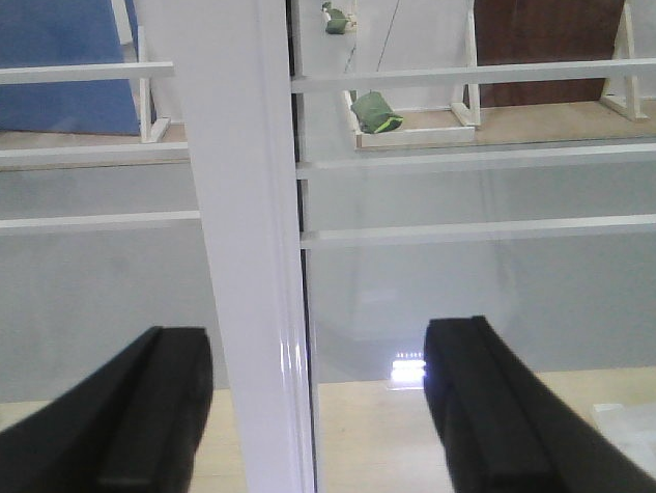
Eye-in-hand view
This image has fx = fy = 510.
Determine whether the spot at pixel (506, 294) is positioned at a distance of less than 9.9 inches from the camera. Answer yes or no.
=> No
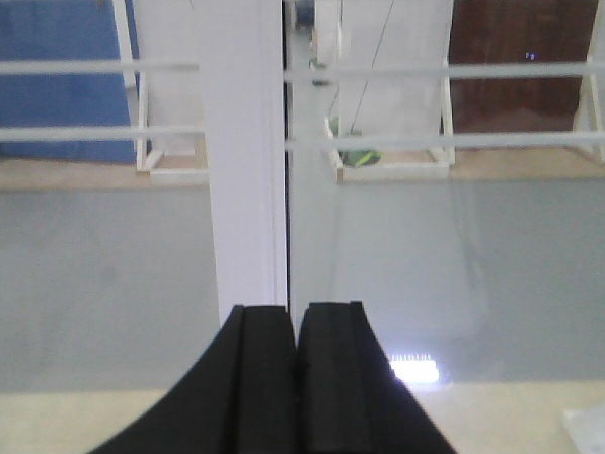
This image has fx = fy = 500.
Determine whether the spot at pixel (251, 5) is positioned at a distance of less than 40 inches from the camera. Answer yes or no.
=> Yes
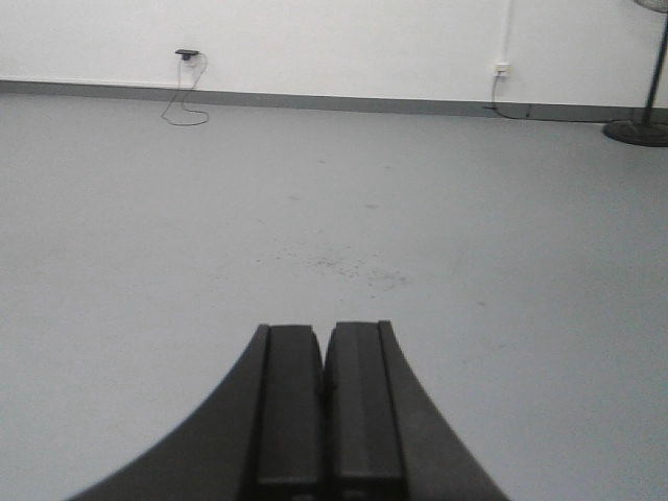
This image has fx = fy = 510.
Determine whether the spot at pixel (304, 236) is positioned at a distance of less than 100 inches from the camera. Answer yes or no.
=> Yes
